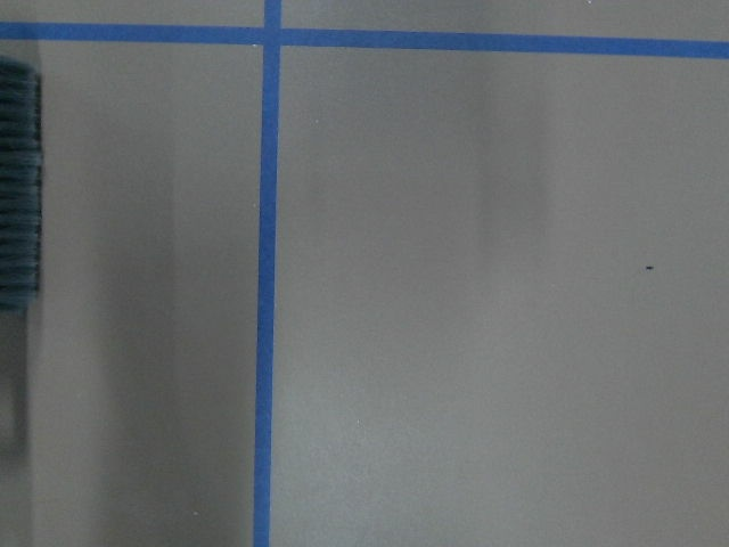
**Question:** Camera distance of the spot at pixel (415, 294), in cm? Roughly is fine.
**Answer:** Roughly 32 cm.

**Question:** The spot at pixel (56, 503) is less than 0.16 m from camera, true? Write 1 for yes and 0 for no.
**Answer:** 0

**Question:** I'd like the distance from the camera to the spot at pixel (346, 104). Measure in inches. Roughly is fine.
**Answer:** About 12 in.

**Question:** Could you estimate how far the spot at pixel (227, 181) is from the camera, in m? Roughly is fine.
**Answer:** Maybe 0.31 m.

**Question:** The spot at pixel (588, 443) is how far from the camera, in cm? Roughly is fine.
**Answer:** It's 32 cm away.

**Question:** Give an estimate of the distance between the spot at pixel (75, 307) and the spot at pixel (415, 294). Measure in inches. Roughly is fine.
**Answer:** My estimate is 8 in.

